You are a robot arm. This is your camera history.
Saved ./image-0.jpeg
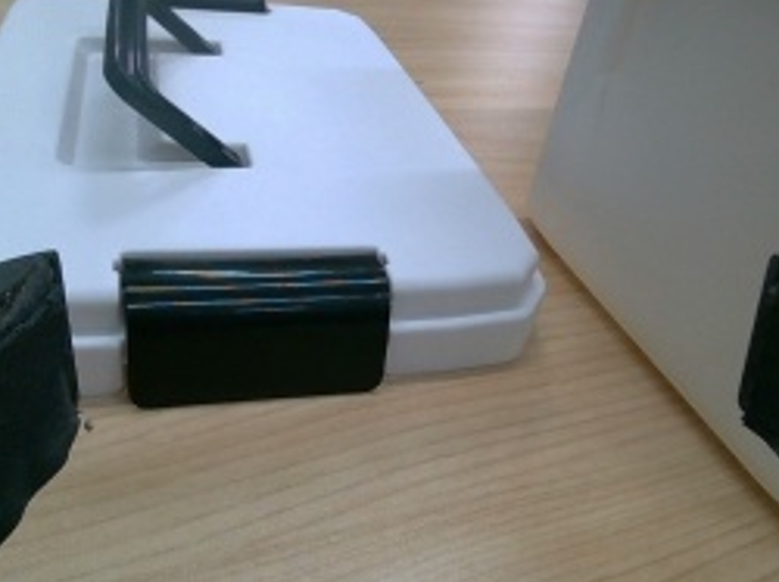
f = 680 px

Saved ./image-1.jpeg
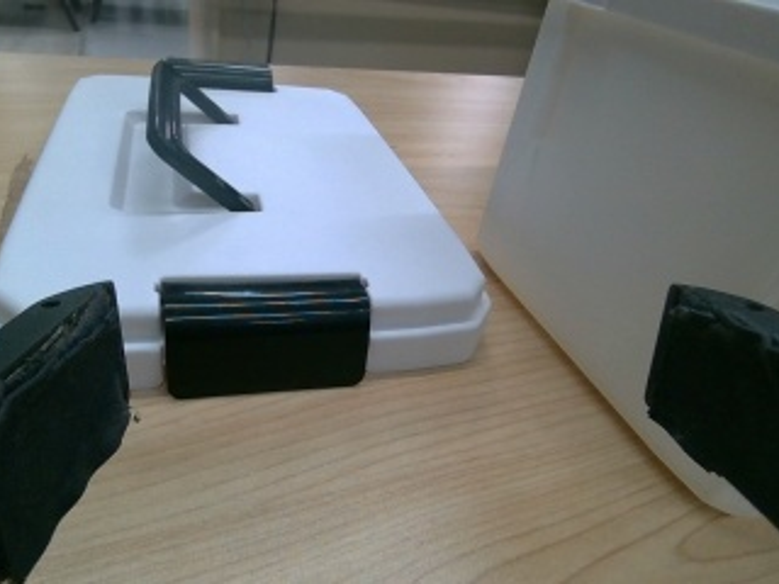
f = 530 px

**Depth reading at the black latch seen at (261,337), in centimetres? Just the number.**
16.8

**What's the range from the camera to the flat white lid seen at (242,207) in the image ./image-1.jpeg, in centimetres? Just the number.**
21.4

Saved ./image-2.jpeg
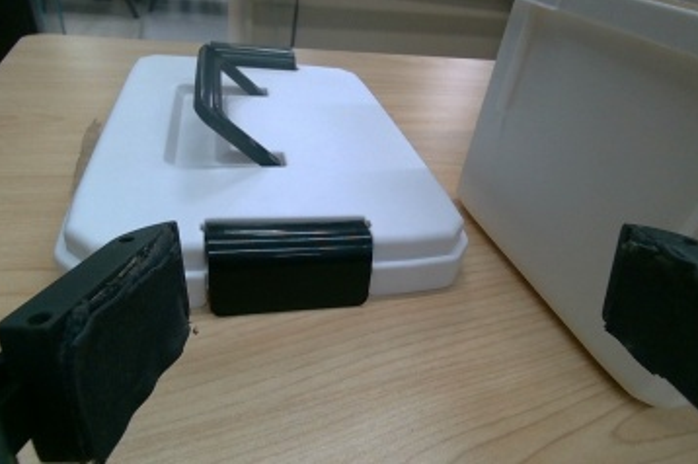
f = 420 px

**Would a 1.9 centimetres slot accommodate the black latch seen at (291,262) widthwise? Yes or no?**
No

